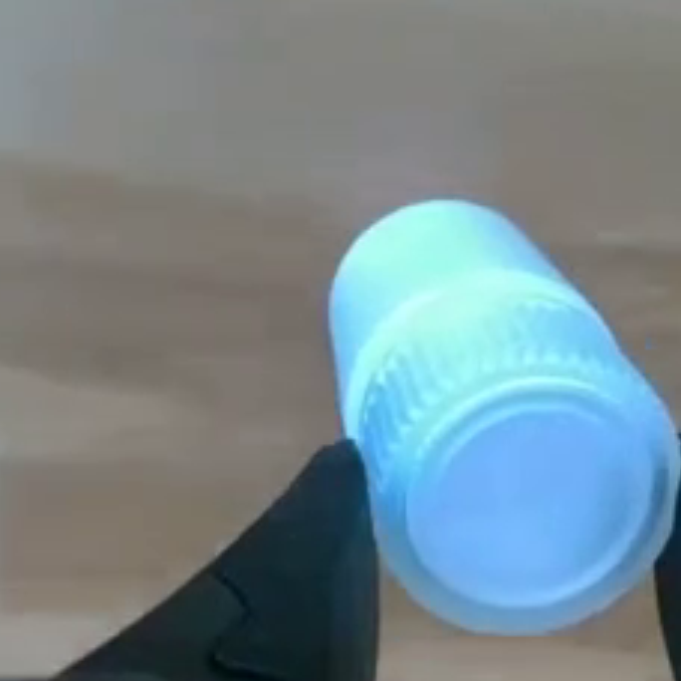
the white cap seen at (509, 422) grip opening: 2.9 cm
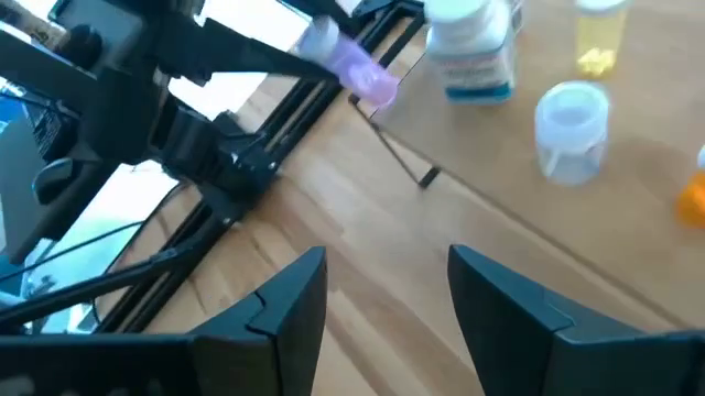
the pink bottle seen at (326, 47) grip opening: 2.4 cm
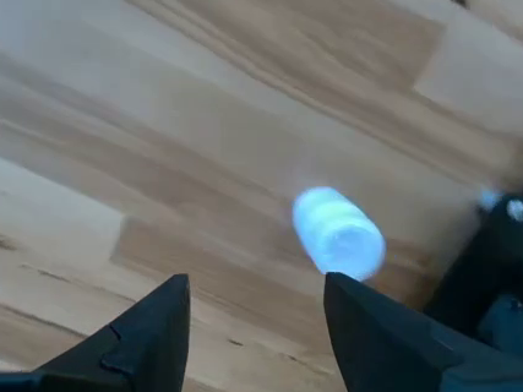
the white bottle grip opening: 3.2 cm
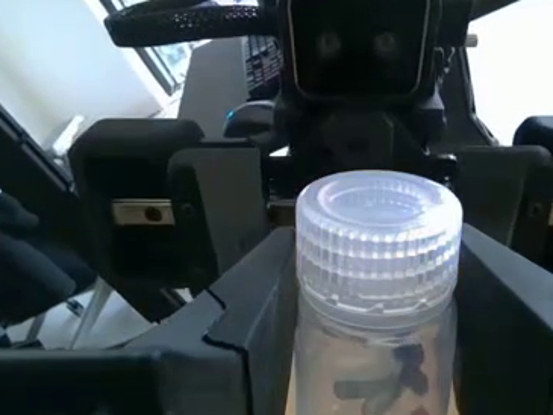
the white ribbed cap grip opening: 2.8 cm
